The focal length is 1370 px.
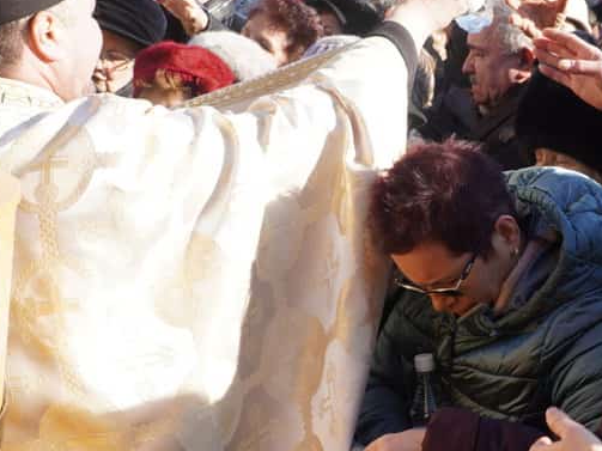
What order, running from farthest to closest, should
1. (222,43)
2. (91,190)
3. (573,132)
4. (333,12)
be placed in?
(333,12)
(222,43)
(573,132)
(91,190)

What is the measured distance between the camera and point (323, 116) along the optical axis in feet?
8.87

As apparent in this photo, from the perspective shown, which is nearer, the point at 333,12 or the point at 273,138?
the point at 273,138

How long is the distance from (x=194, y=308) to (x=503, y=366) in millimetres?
663

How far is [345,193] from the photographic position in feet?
8.94

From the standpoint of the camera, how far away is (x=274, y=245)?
2.63 meters

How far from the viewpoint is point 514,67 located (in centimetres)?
531

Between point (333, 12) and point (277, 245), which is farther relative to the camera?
point (333, 12)

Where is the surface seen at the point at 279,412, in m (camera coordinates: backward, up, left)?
(-2.69, -0.36, 0.04)

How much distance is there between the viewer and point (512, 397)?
109 inches

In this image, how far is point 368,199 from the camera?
2.76 metres

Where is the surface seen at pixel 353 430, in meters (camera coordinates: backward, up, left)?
(-2.75, -0.41, -0.11)

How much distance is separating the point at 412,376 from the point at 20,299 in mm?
978

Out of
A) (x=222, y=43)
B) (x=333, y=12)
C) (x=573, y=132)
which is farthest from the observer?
(x=333, y=12)

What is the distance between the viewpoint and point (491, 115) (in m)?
4.98

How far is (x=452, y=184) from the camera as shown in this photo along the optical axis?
2.71 m

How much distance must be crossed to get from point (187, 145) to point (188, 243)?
177mm

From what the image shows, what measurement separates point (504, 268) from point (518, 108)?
1.07 m

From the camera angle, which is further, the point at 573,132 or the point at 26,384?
the point at 573,132

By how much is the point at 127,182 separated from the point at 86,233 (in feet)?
0.37

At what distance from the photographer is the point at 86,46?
2.87m

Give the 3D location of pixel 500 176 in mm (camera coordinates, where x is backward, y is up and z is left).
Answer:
(-2833, 103, -414)

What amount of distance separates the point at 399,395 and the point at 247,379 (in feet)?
1.64
